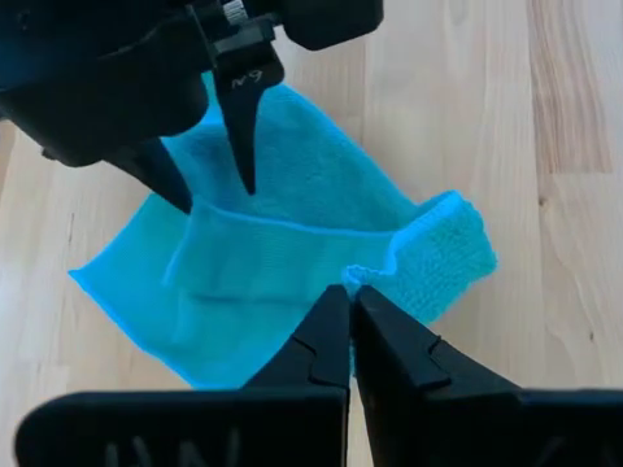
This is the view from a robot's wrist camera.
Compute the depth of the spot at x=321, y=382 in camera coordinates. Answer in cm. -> 6.0 cm, roughly.
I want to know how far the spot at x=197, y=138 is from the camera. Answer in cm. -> It's 26.5 cm away.
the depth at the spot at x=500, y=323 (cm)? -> Maybe 21.0 cm.
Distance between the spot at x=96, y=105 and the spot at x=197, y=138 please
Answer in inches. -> Around 5.9 in, point to point.
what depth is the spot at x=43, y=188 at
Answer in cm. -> Roughly 31.1 cm.
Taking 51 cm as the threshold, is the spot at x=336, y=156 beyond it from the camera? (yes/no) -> no
